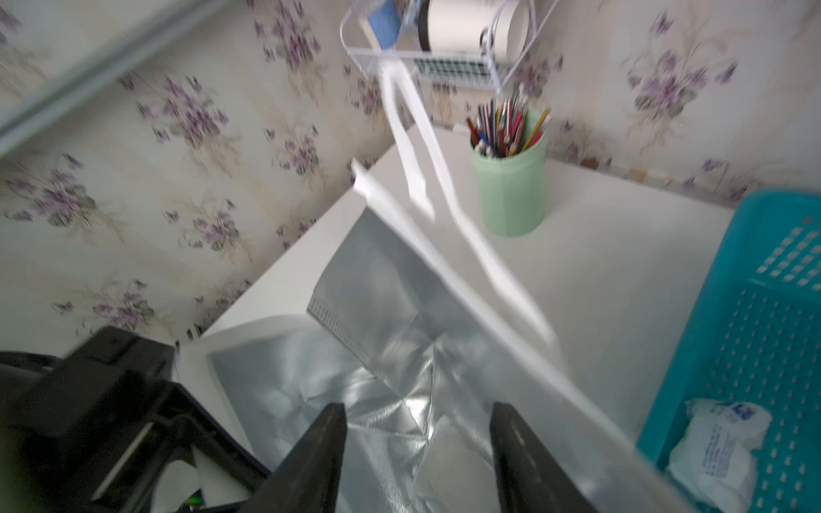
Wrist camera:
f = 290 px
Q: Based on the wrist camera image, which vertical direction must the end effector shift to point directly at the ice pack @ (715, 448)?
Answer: Down.
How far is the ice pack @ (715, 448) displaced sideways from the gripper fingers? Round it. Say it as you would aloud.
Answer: Right by twenty-five centimetres.
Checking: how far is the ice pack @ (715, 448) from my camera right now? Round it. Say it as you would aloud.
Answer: Twenty-four centimetres.
